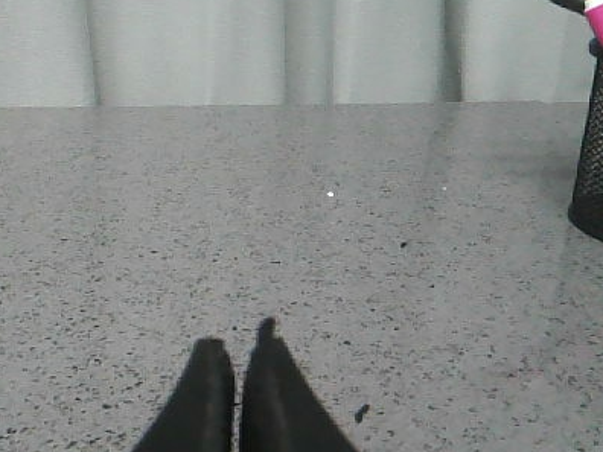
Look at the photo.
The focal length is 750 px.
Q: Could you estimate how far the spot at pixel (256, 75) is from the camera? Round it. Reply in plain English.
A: In camera coordinates, the spot at pixel (256, 75) has a depth of 62 centimetres.
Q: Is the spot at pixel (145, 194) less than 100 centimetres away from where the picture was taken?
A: Yes.
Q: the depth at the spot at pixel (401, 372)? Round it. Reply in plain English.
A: In camera coordinates, the spot at pixel (401, 372) has a depth of 29 centimetres.
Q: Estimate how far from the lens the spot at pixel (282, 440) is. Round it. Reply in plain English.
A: The camera depth at the spot at pixel (282, 440) is 8 centimetres.
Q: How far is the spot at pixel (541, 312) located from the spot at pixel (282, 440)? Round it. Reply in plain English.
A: Taking depth into account, the spot at pixel (541, 312) and the spot at pixel (282, 440) are 27 centimetres apart.
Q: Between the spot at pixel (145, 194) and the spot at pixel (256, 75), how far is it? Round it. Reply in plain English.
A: Measured in 3D, the distance from the spot at pixel (256, 75) to the spot at pixel (145, 194) is 22 centimetres.
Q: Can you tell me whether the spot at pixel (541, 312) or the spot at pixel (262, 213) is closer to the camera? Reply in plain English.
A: Out of the spot at pixel (541, 312) and the spot at pixel (262, 213), closest to the camera is the spot at pixel (541, 312).
